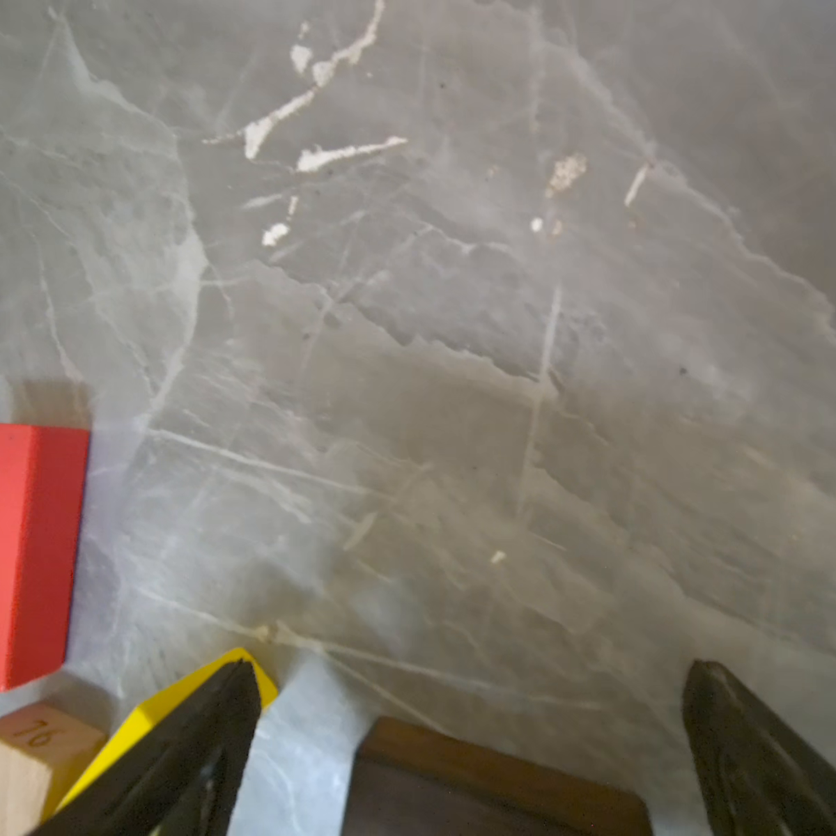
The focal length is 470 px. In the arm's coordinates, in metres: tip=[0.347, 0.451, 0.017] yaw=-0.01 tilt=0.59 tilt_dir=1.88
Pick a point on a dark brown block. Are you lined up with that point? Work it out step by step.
Dark brown block: pixel (433, 785)
Going straight down, the gripper lands at: (466, 677)
Gap right in the image: about -0.004 m
Gap up in the image: about -0.013 m
Image right, in the arm's axes = (cos(yaw), sin(yaw)) = (cos(-0.01), sin(-0.01)) = (1.000, -0.010)
Image up, in the arm's axes = (-sin(yaw), cos(yaw)) = (0.010, 1.000)
Move = gap right * image right + gap up * image up = -0.004 * (1.000, -0.010) + (-0.013) * (0.010, 1.000) = (-0.004, -0.013) m
Goal = tip + move = (0.347, 0.451) + (-0.004, -0.013) = (0.343, 0.438) m
Distance to move = sqrt((-0.004)^2 + (-0.013)^2) = 0.014 m
Lined up (within 0.02 m)? 0.014 < 0.02, so yes
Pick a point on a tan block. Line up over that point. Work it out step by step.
Tan block: pixel (34, 750)
Going straight down, the gripper lands at: (466, 677)
Gap right in the image: about -0.100 m
Gap up in the image: about -0.020 m
Image right, in the arm's axes = (cos(yaw), sin(yaw)) = (cos(-0.01), sin(-0.01)) = (1.000, -0.010)
Image up, in the arm's axes = (-sin(yaw), cos(yaw)) = (0.010, 1.000)
Move = gap right * image right + gap up * image up = -0.100 * (1.000, -0.010) + (-0.020) * (0.010, 1.000) = (-0.100, -0.019) m
Goal = tip + move = (0.347, 0.451) + (-0.100, -0.019) = (0.247, 0.432) m
Distance to move = sqrt((-0.100)^2 + (-0.019)^2) = 0.102 m
Lined up to begin with (within 0.02 m)? 0.102 >= 0.02, so no
